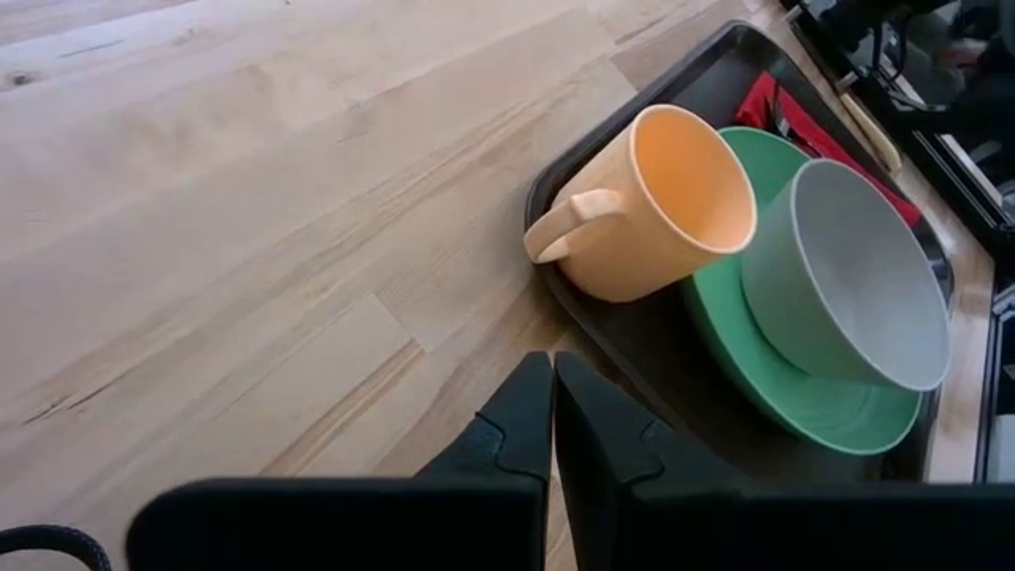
The plate at <847, 414> and the red napkin at <755, 110>: which one is nearer to the camera? -> plate
How far apart are the red napkin at <755, 110> and the plate at <847, 414> in real space, point to point? [cm] Digits only. -> 28.8
5.1 centimetres wide hole, the cup at <654, 213> pass or not -> No.
